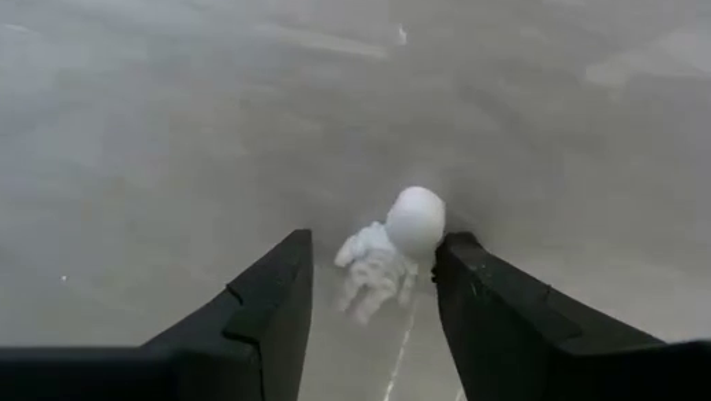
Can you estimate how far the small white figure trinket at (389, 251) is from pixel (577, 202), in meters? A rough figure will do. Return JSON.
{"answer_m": 0.04}
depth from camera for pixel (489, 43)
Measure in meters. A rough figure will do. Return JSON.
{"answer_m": 0.08}
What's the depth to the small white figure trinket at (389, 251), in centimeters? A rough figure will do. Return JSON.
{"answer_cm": 10}
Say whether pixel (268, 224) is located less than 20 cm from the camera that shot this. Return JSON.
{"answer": true}
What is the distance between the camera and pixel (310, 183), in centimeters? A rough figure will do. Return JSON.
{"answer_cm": 10}
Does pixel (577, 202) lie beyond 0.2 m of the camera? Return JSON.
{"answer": false}
